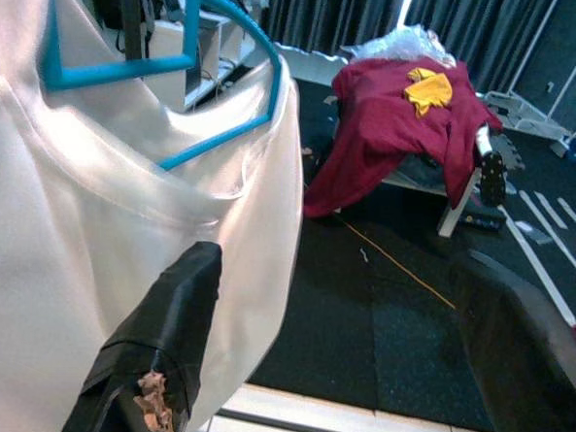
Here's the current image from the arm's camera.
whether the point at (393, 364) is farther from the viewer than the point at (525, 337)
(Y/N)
Y

